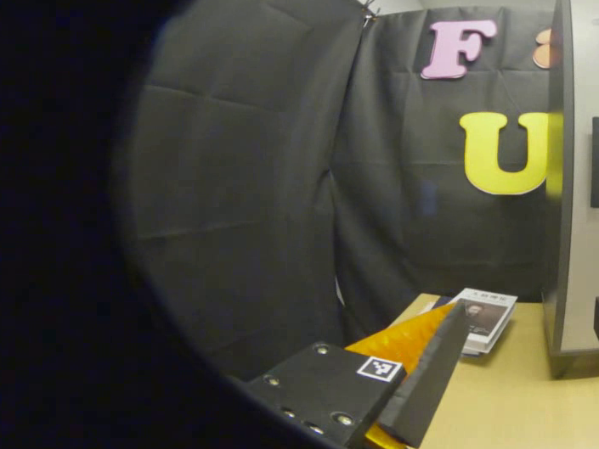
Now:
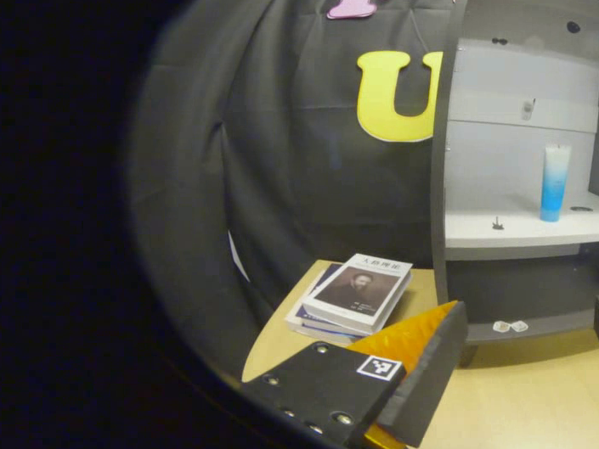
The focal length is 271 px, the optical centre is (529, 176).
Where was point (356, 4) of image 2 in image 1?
[446, 65]
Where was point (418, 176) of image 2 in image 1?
[524, 222]
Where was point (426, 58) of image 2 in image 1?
[522, 119]
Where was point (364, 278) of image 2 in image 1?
[476, 308]
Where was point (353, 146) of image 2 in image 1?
[463, 198]
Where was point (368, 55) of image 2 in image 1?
[468, 116]
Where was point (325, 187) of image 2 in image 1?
[437, 231]
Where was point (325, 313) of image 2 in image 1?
hidden
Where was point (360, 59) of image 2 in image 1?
[462, 120]
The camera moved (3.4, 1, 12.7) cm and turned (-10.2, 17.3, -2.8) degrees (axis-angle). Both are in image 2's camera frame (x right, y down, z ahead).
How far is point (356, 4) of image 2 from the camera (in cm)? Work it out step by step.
Match in image 1: (446, 65)
Lens distortion: too large to triangulate
Depth ≈ 63.4 cm
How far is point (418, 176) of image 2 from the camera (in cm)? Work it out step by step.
Match in image 1: (524, 222)
Lens distortion: too large to triangulate
Depth ≈ 77.3 cm
